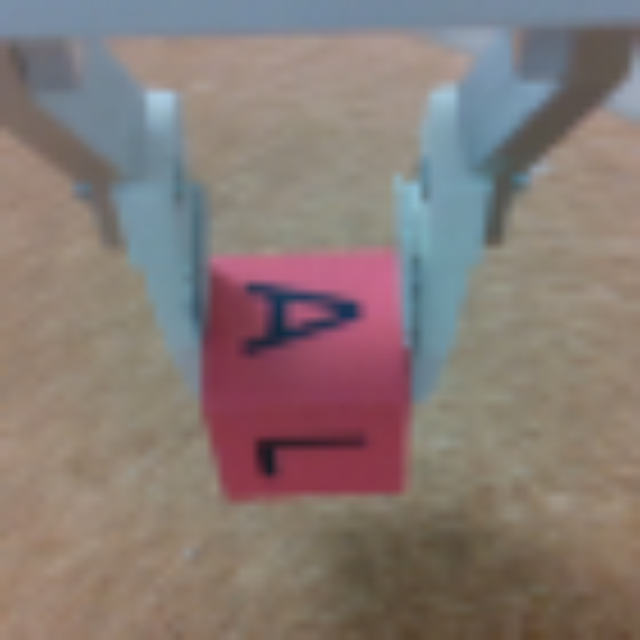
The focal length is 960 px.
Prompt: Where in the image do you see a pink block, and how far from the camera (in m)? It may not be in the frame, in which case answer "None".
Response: (x=315, y=379), 0.172 meters

